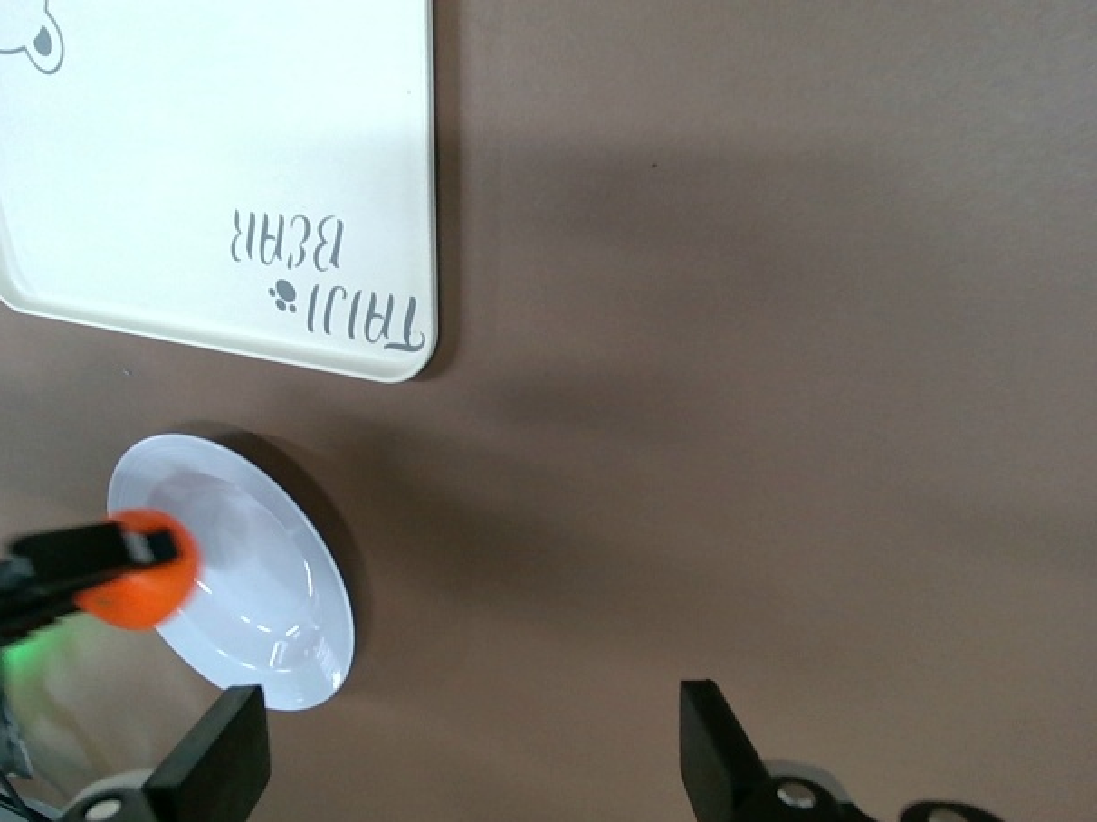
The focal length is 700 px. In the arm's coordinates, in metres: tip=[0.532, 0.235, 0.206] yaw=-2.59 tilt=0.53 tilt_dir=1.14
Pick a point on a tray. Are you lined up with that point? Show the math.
Tray: at (201, 172)
Spot straight below the gripper: (684, 409)
Error right in the picture: about -0.287 m
Error up in the picture: about 0.105 m
Picture right, in the arm's axes = (cos(yaw), sin(yaw)) = (cos(-2.59), sin(-2.59)) = (-0.852, -0.524)
Picture up, in the arm's axes = (-sin(yaw), cos(yaw)) = (0.524, -0.852)
Move = error right * picture right + error up * picture up = -0.287 * (-0.852, -0.524) + 0.105 * (0.524, -0.852) = (0.300, 0.061) m
Target = tip + move = (0.532, 0.235) + (0.300, 0.061) = (0.832, 0.296) m
Length of the move = sqrt(0.300^2 + 0.061^2) = 0.306 m
Lined up (within 0.02 m)? 0.306 >= 0.02, so no
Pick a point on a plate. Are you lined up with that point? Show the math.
Plate: at (267, 620)
Spot straight below the gripper: (684, 409)
Error right in the picture: about -0.288 m
Error up in the picture: about -0.205 m
Picture right, in the arm's axes = (cos(yaw), sin(yaw)) = (cos(-2.59), sin(-2.59)) = (-0.852, -0.524)
Picture up, in the arm's axes = (-sin(yaw), cos(yaw)) = (0.524, -0.852)
Move = error right * picture right + error up * picture up = -0.288 * (-0.852, -0.524) + (-0.205) * (0.524, -0.852) = (0.138, 0.326) m
Target = tip + move = (0.532, 0.235) + (0.138, 0.326) = (0.670, 0.561) m
Length of the move = sqrt(0.138^2 + 0.326^2) = 0.354 m
Lined up (within 0.02 m)? 0.354 >= 0.02, so no
